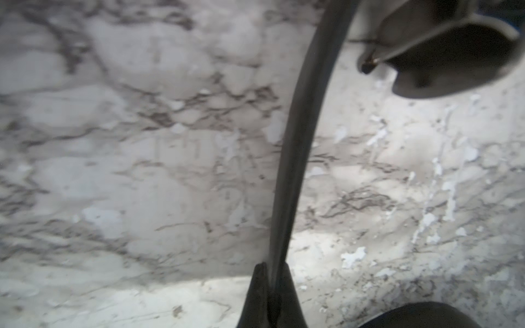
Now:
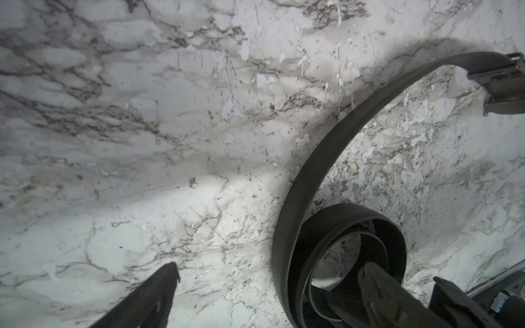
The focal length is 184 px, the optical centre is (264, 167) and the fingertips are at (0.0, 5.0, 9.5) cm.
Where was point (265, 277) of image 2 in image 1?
out of view
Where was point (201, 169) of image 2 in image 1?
[192, 296]
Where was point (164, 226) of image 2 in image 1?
out of view
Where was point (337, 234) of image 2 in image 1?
out of view
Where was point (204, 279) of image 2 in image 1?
out of view
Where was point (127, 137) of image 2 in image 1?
[81, 260]
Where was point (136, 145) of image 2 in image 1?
[95, 270]
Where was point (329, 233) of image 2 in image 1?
out of view
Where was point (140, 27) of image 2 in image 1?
[90, 99]
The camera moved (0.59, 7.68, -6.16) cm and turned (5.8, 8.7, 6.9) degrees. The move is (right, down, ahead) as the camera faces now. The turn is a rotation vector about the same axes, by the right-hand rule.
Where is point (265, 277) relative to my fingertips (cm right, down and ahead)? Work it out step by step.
In image 1: out of view, so can't triangulate
Depth ≈ 18.0 cm
Right of the camera ≈ 0.1 cm
Down from the camera ≈ 10.1 cm
From the fingertips = (right, down, depth) − fingertips = (0.1, 10.1, 18.0) − (0.0, 5.0, 9.5) = (0.1, 5.1, 8.5) cm
Is that point where the fingertips would close? no
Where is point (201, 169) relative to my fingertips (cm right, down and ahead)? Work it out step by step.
In image 1: (192, 296)
Lens distortion: small
Without the rotation = (192, 296) rotated by (-5.8, -8.7, -6.9) degrees = (170, 348)
Parallax in y = 348 − 169 = 179 px
Pixels from centre = 348 − 167 = 181 px
Depth = (focal length × move down − pixels from centre × move ahead) / parallax = (184 × 7.68 − 181 × (-6.16)) / 179 = (1413.12 − (-1114.96)) / 179 = 2528.08 / 179 = 14.1 cm
Right of the camera = (x − centre x) × depth / focal length = (201 − 264) × 14.1 / 184 = -4.8 cm
Down from the camera = (y − centre y) × depth / focal length = (169 − 167) × 14.1 / 184 = 0.2 cm
From the fingertips = (right, down, depth) − fingertips = (-4.8, 0.2, 14.1) − (0.0, 5.0, 9.5) = (-4.8, -4.8, 4.6) cm
Is that point where the fingertips would close? no
